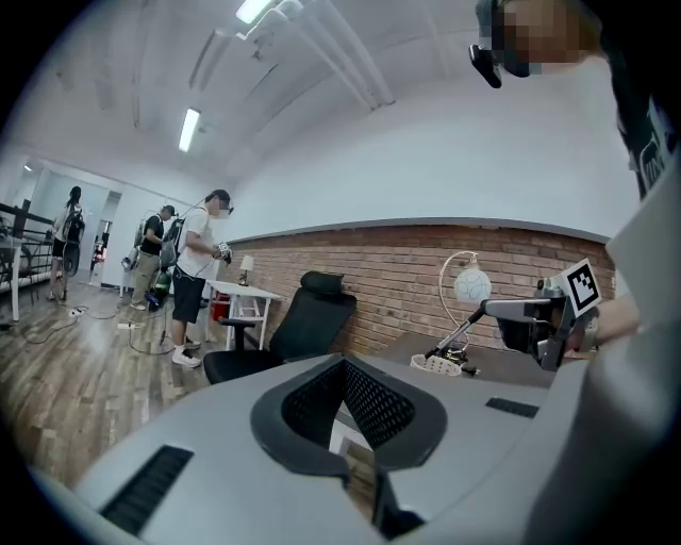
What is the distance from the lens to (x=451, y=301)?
82.0 cm

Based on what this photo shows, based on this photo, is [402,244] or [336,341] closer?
[402,244]

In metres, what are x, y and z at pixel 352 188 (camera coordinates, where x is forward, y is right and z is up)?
(1.192, 0.096, 0.669)

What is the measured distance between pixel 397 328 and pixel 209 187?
4.85m

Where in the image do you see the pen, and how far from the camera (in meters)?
[457,332], 0.234 meters

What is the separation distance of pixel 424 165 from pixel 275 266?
177.3 cm

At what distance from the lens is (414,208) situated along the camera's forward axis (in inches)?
35.28

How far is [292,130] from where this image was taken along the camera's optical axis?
193.1 centimetres

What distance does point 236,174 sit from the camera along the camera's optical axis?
3102 mm

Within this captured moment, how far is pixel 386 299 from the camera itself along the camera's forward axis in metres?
1.05

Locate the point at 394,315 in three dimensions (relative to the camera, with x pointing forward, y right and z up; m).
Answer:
(1.000, 0.349, -0.279)

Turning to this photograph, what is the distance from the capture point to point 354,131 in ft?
4.27

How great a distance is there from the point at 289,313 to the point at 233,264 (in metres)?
2.29

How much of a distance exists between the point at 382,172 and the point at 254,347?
2.37m

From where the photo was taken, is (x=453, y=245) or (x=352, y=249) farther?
(x=352, y=249)

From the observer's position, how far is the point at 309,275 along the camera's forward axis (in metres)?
1.21

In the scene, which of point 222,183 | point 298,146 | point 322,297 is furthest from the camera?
point 222,183

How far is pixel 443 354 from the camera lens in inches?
19.00
